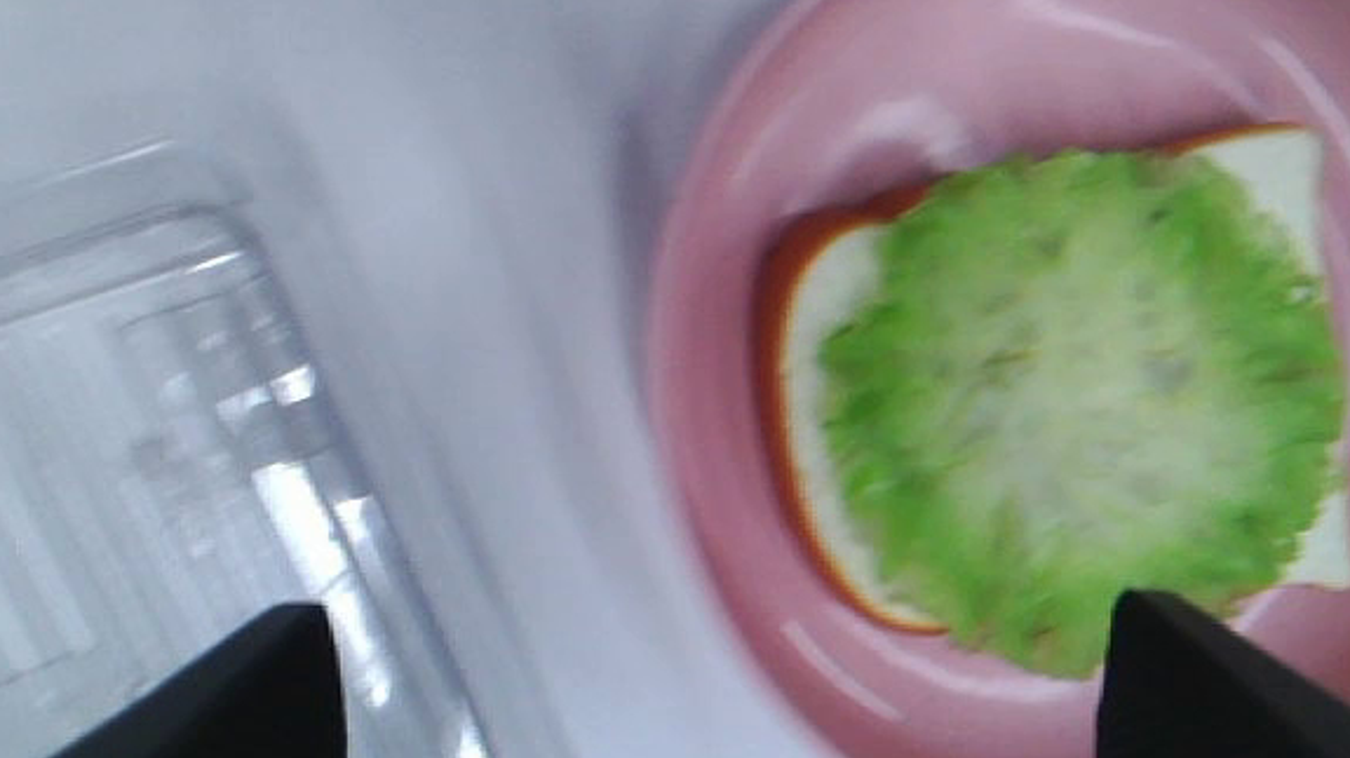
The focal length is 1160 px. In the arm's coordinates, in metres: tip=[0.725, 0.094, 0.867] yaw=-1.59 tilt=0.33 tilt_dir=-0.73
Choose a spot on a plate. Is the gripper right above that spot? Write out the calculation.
Plate: at (1043, 15)
Spot straight below the gripper: (571, 444)
Error right in the image: about 0.103 m
Error up in the image: about 0.095 m
Image right, in the arm's axes = (cos(yaw), sin(yaw)) = (cos(-1.59), sin(-1.59)) = (-0.019, -1.000)
Image up, in the arm's axes = (-sin(yaw), cos(yaw)) = (1.000, -0.019)
Move = error right * image right + error up * image up = 0.103 * (-0.019, -1.000) + 0.095 * (1.000, -0.019) = (0.093, -0.105) m
Target = tip + move = (0.725, 0.094) + (0.093, -0.105) = (0.818, -0.011) m
Distance to move = sqrt(0.093^2 + (-0.105)^2) = 0.140 m
Lined up (within 0.02 m)? 0.140 >= 0.02, so no
